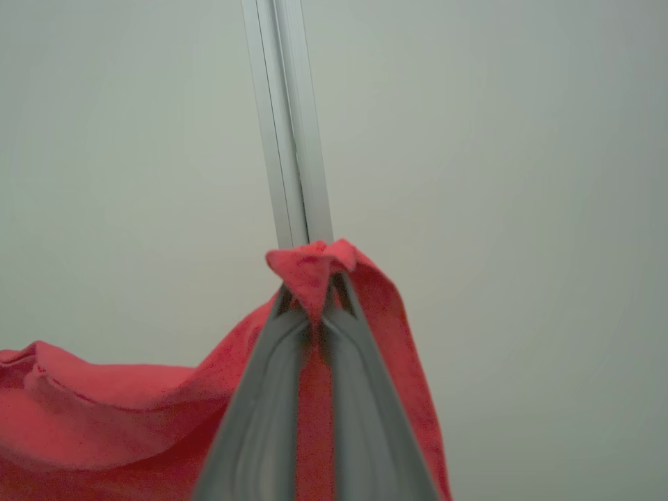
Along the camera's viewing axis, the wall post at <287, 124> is 40.7 centimetres out.
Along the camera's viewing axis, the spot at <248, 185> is 41.7 centimetres out.
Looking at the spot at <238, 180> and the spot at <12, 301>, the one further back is the spot at <12, 301>.
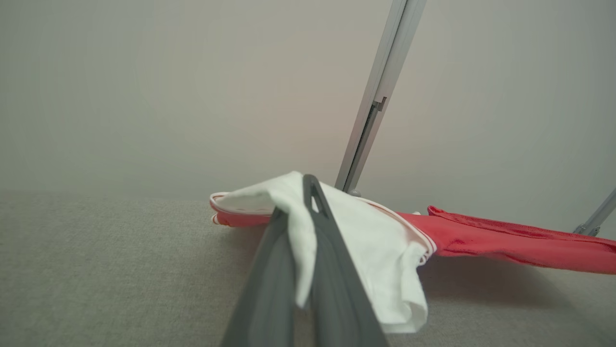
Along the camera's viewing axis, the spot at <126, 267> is 19.6 centimetres out.
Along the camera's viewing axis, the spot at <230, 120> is 52.6 centimetres out.
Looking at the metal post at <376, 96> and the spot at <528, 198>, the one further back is the spot at <528, 198>.
